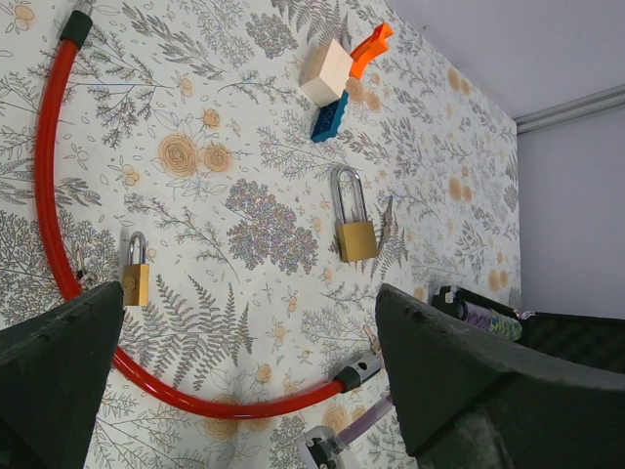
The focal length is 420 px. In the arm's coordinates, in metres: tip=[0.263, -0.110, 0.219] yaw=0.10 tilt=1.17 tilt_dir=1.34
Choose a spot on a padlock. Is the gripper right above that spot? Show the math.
Padlock: at (136, 271)
Spot straight below the gripper: (79, 305)
Gap right in the picture ~ 0.030 m
Gap up in the picture ~ 0.025 m
Picture right, in the arm's axes = (cos(yaw), sin(yaw)) = (cos(0.10), sin(0.10)) = (0.995, 0.100)
Picture up, in the arm's axes = (-sin(yaw), cos(yaw)) = (-0.100, 0.995)
Move = gap right * picture right + gap up * picture up = 0.030 * (0.995, 0.100) + 0.025 * (-0.100, 0.995) = (0.027, 0.028) m
Goal = tip + move = (0.263, -0.110) + (0.027, 0.028) = (0.290, -0.082) m
Distance to move = sqrt(0.027**2 + 0.028**2) = 0.039 m
Lined up (within 0.02 m)? 0.039 >= 0.02, so no
